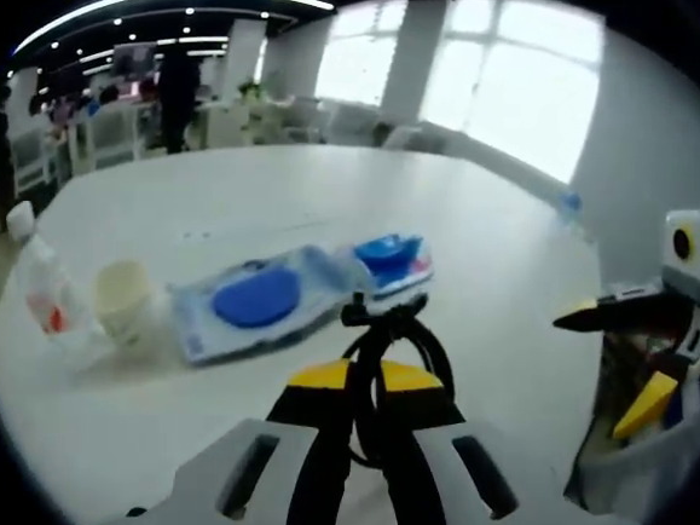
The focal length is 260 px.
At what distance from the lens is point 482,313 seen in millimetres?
344

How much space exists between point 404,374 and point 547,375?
0.322 metres

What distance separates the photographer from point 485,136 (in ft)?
6.363

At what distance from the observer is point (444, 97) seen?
2.134 meters

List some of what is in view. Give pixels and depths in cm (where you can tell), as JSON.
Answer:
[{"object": "smaller blue pack", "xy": [391, 259], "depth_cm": 36.7}, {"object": "table", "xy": [485, 211], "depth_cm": 75.5}, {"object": "paper cup", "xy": [126, 301]}, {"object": "clear plastic bottle", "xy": [44, 287]}, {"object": "blue lid", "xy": [255, 298], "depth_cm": 27.6}, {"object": "coiled black cable", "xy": [391, 338]}]

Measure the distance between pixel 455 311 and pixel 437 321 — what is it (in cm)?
4.2

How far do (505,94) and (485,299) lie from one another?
230.6 cm

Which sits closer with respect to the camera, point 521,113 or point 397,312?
point 397,312

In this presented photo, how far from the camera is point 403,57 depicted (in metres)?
2.292

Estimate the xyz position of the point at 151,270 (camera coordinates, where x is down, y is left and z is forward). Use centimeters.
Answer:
(1.4, 27.9, 28.2)

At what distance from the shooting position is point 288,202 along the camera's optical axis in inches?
20.26

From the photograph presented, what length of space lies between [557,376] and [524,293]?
0.195 metres

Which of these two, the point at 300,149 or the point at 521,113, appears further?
the point at 521,113

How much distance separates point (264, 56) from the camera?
4.414 meters

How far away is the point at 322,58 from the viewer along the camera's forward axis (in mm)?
3421

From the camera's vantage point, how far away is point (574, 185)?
1385 mm

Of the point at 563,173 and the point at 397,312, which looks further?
the point at 563,173

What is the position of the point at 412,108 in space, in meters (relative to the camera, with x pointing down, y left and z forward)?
(-1.729, -0.693, 2.452)
